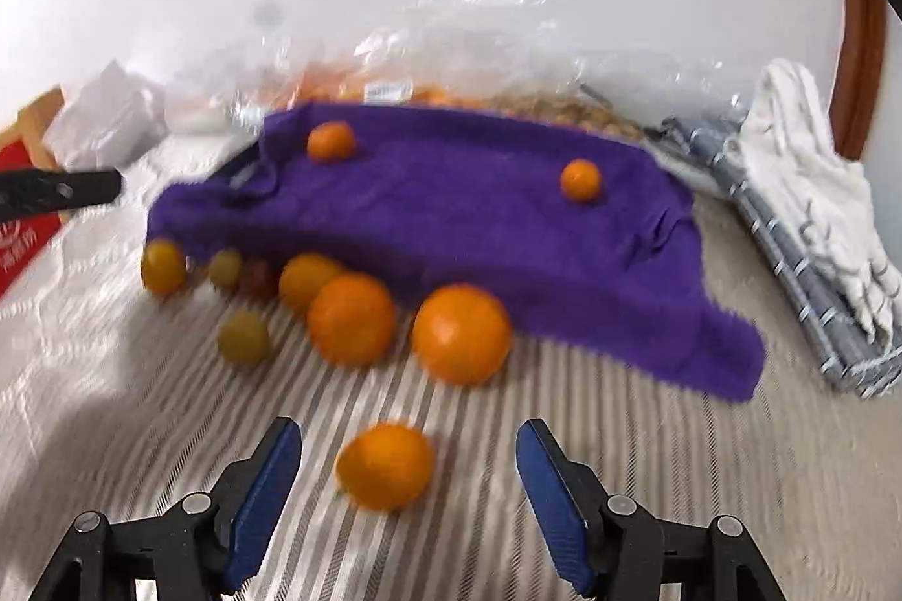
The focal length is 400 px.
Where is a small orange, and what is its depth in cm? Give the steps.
Position in the image: (463, 329)
Endpoints: (415, 318), (508, 351)
Span in the image = √((508 − 415)² + (351 − 318)²) = 99 px
Real span ≈ 4.1 cm
Distance from the camera = focal length × real span ÷ span in the image = 400 × 4.1 ÷ 99 = 16.6 cm
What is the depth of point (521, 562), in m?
0.122
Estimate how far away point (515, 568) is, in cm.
12.0
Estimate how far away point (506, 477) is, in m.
0.146
